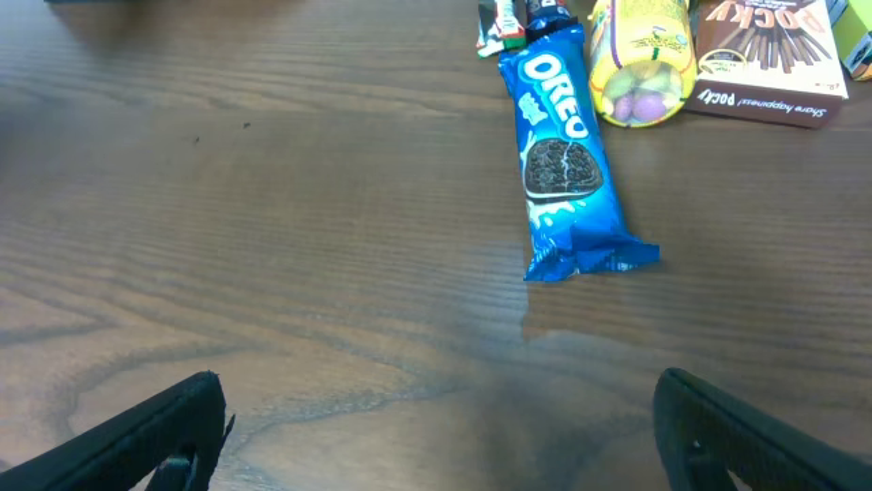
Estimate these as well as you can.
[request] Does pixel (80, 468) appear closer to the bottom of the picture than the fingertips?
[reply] Yes.
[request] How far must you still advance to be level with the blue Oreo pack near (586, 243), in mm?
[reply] Approximately 108 millimetres.
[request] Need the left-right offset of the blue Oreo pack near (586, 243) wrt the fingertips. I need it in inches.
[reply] 2.7 inches right.
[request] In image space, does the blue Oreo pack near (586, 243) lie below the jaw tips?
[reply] No.
